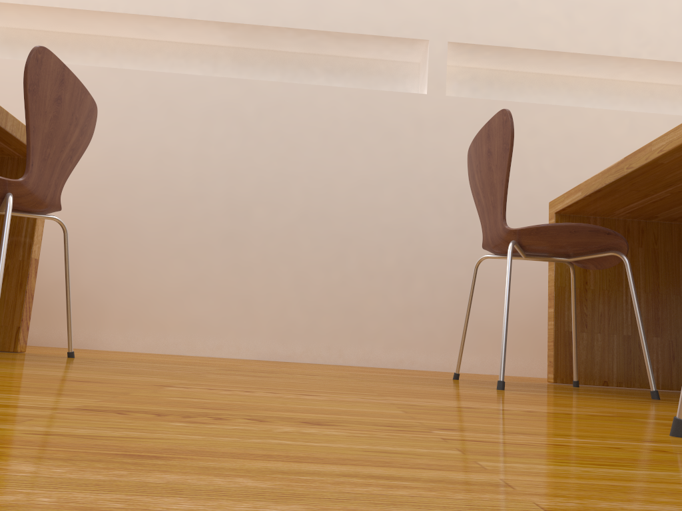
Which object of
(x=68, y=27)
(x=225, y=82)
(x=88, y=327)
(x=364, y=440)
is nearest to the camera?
(x=364, y=440)

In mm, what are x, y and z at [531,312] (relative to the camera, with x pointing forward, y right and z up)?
(2503, 809, -241)

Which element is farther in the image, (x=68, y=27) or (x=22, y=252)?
(x=68, y=27)

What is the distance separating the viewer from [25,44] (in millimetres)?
2786

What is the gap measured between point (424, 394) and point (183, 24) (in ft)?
7.38

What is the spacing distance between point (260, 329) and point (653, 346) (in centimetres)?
144

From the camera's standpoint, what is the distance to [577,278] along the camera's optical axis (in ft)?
6.35

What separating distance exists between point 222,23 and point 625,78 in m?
1.95

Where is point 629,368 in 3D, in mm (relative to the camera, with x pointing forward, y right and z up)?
(1901, 927, -365)

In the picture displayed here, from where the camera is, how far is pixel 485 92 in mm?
2876

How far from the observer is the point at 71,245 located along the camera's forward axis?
2.44 meters

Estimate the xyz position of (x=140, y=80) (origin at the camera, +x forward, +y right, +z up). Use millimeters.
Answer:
(2563, -869, 759)

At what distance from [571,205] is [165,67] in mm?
1969

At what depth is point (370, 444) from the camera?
444 mm

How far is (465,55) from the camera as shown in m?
2.78

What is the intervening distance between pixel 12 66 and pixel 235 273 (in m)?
1.32

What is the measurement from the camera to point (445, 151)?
2.59 metres

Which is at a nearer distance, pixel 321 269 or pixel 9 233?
pixel 9 233

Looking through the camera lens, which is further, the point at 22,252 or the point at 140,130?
the point at 140,130

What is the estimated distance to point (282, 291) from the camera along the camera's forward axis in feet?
8.07

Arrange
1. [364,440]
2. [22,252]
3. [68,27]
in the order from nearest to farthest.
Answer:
[364,440]
[22,252]
[68,27]

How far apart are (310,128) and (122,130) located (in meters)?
0.80

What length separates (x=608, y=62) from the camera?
109 inches
